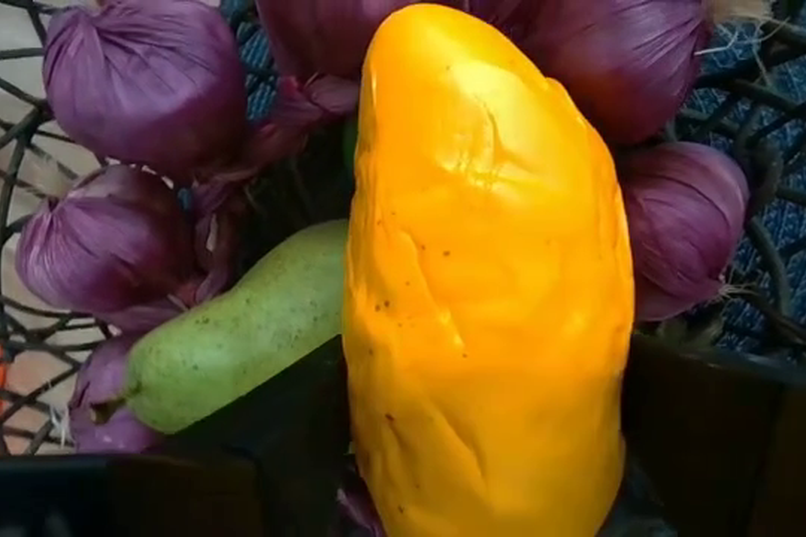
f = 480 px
Query: Which statement about distance from the camera is true: the green pear is nearer or the yellow-orange mango is nearer?
1: the yellow-orange mango is nearer
2: the green pear is nearer
Result: 1
Query: If a laser dot intended for the yellow-orange mango fell on the green pear, would the dot be off to the left or right of where it should be?
1: left
2: right
Result: 1
Query: Interpolating halfway from the yellow-orange mango toward the green pear, is the new point to the left or right of where you started?
1: right
2: left
Result: 2
